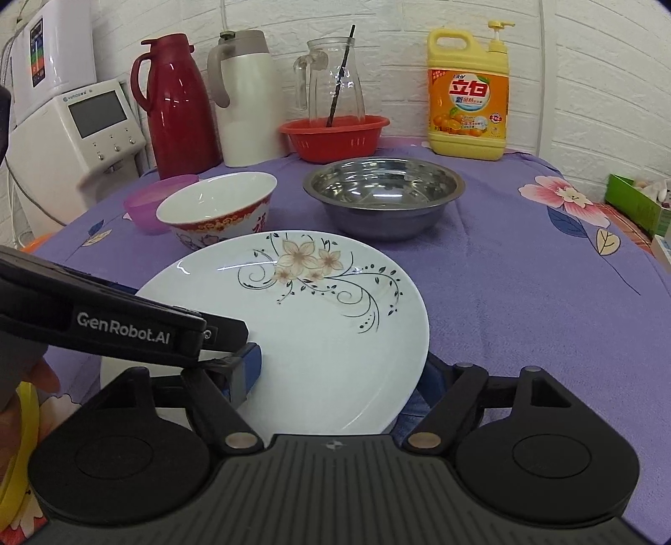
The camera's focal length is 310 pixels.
From where this photo was taken, how far away is the spot at pixel x=295, y=382?
13.7 cm
Looking at this photo, what's the depth of the spot at pixel x=539, y=312?
17.7 cm
At what distance from the camera does the spot at pixel x=183, y=169 appear?
52.6 cm
What is the distance between the camera and the spot at pixel x=337, y=378?
13.6 cm
What distance separates the spot at pixel x=423, y=241 from the camera?
26.1 cm
